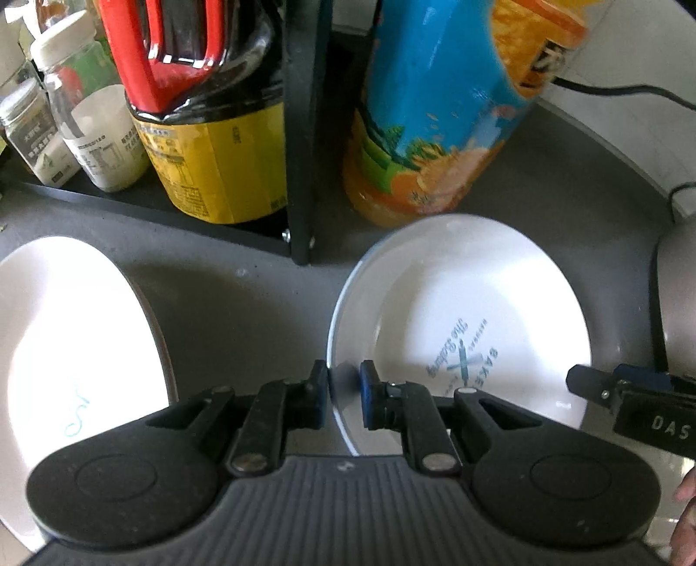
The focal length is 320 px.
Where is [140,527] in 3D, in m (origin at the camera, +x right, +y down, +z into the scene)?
(-0.035, 0.040, 0.035)

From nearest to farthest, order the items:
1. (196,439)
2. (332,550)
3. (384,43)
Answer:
(332,550) < (196,439) < (384,43)

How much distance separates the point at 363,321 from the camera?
168mm

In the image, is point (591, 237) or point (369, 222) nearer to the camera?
point (369, 222)

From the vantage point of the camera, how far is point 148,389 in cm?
14.1

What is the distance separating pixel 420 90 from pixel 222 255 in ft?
0.490

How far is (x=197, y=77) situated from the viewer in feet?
0.302

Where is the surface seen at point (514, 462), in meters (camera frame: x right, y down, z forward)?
(0.036, 0.036, 0.055)

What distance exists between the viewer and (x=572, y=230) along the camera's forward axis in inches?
9.71

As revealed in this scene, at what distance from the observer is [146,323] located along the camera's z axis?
0.429ft

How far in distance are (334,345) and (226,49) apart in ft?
0.440

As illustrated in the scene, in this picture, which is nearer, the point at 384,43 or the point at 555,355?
the point at 384,43

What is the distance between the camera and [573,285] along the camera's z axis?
227mm

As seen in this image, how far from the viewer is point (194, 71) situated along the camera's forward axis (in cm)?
9.0

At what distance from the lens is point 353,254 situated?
0.676 ft

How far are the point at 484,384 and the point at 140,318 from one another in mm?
199

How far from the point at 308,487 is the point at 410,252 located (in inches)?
5.81

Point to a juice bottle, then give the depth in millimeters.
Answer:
(436, 131), 121 millimeters
